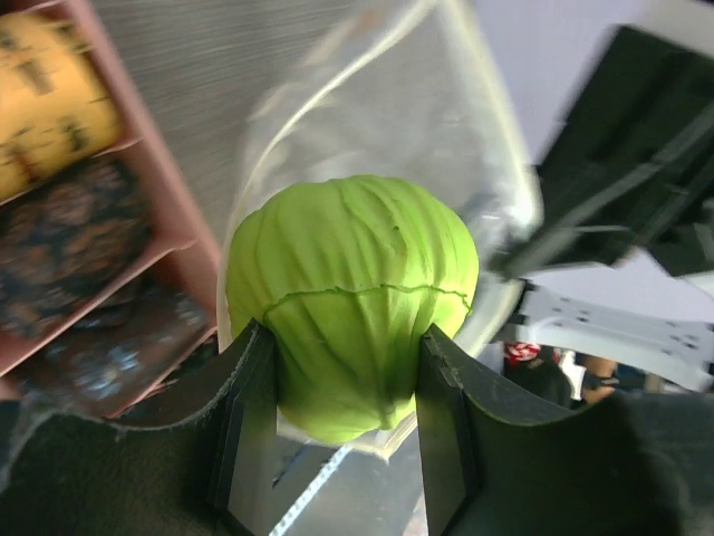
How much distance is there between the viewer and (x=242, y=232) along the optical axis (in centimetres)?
13.6

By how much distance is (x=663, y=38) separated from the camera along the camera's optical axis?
0.186 m

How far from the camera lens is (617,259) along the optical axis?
0.231m

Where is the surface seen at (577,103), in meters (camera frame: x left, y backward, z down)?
(-0.103, -0.204, -0.079)

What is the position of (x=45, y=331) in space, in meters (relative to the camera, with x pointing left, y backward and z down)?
(0.140, -0.194, 0.027)

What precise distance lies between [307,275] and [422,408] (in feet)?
0.161

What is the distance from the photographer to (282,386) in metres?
0.129

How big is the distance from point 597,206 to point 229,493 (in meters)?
0.189

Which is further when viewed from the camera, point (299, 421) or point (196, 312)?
point (196, 312)

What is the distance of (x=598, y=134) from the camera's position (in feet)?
0.646

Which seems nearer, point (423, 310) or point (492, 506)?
point (492, 506)

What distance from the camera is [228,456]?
0.077 metres

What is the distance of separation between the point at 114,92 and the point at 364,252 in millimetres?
152

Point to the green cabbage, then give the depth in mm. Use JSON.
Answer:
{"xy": [351, 290], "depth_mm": 119}

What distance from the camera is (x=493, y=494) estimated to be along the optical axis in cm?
6.4

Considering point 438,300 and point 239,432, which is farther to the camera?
point 438,300

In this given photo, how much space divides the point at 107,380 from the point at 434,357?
6.93 inches

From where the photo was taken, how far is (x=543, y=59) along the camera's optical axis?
0.665m
